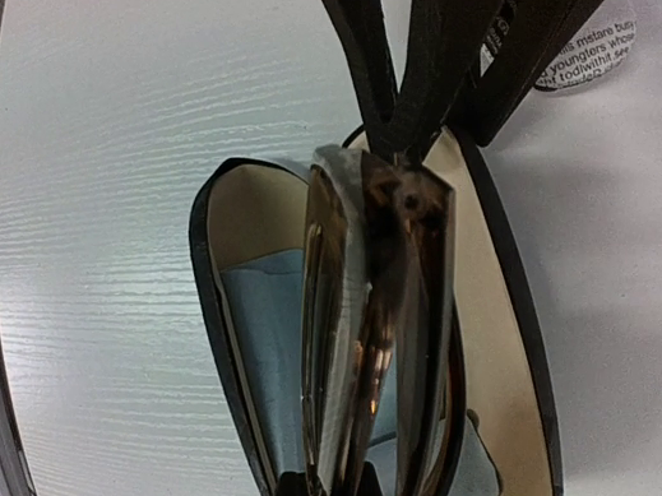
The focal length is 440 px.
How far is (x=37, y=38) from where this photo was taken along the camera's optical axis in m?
0.193

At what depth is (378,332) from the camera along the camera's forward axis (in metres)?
0.073

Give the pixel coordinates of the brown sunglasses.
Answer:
[355,342]

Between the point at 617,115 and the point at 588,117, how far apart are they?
0.015m

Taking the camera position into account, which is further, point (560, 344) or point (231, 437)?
point (231, 437)

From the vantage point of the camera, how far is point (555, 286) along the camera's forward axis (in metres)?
0.157

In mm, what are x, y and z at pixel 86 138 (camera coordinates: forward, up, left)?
(188, 55, 119)

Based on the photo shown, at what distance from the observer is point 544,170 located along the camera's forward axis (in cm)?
15.6

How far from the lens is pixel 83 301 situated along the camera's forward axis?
0.191m

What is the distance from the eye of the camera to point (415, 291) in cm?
7.9

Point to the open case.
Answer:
(514, 380)

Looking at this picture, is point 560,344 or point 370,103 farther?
point 560,344

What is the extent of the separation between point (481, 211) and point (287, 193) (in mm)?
73

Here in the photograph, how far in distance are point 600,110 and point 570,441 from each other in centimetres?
13.9

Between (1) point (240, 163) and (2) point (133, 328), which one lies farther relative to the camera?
(2) point (133, 328)

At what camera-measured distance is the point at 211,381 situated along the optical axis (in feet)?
0.595

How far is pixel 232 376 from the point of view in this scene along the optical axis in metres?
0.130

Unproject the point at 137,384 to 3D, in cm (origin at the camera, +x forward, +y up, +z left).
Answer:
(18.8, -6.5, 9.2)

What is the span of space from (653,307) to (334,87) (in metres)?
0.162
